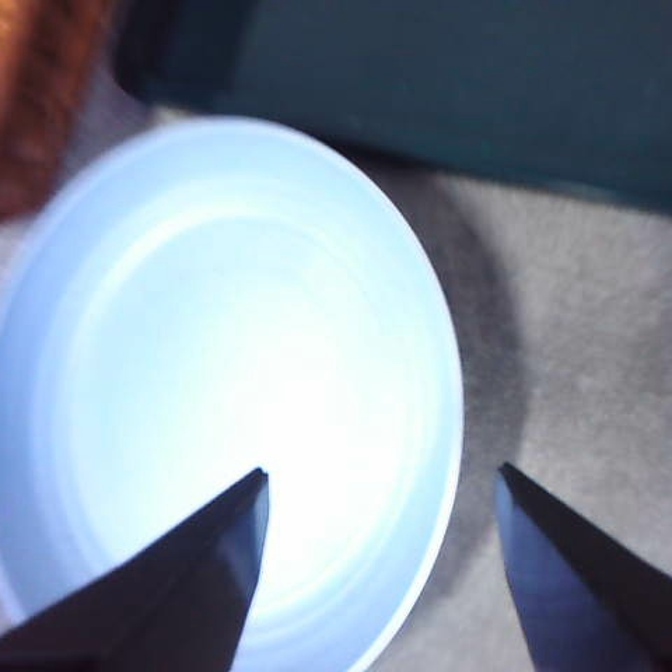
The lateral offset of the flat black rectangular tray @ (480, 86) from the gripper fingertips is 3.2 cm right.
From the hand camera's perspective, the flat black rectangular tray @ (480, 86) is offset from the gripper centerline by 7.3 cm up.
